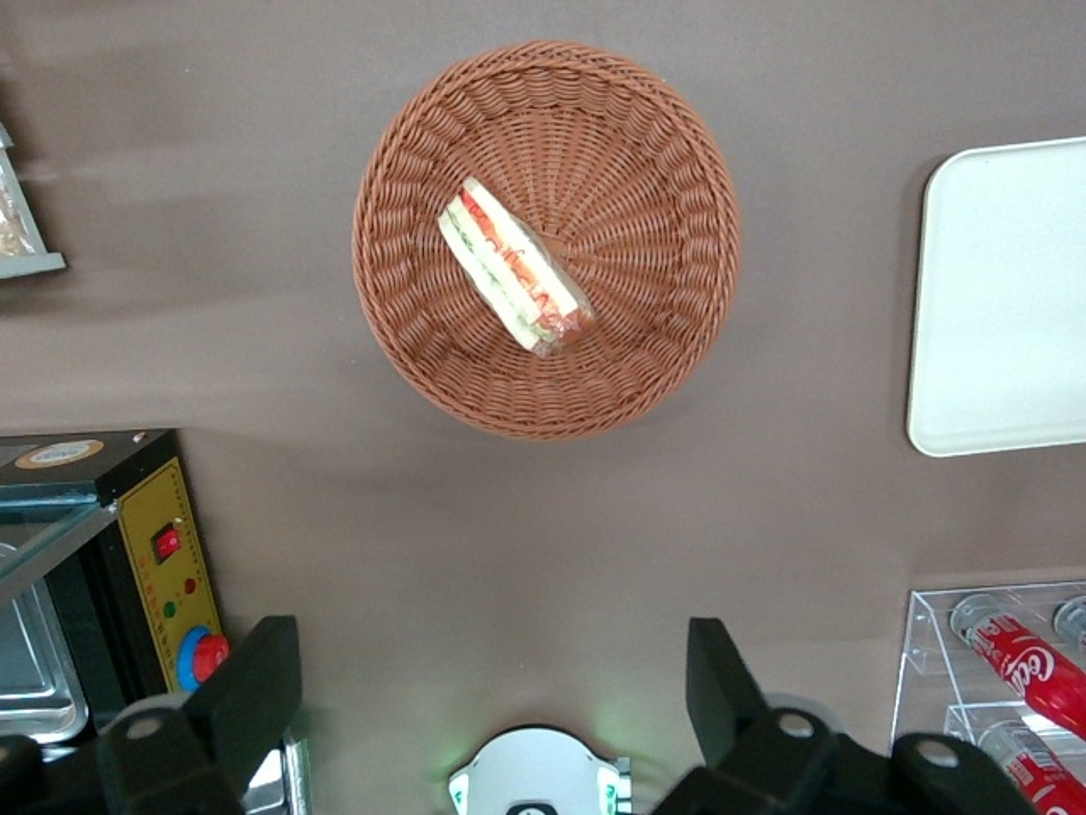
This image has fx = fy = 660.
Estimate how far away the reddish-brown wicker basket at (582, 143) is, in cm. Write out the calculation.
True span ≈ 28.9 cm
Edges: (446, 408), (647, 73)
Apparent span = √((647 - 446)² + (408 - 73)²) = 391 px
Depth = focal length · true span / apparent span = 660 · 28.9 / 391 = 48.8 cm
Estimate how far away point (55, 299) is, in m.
0.561
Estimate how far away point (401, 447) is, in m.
0.608
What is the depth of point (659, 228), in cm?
53.5
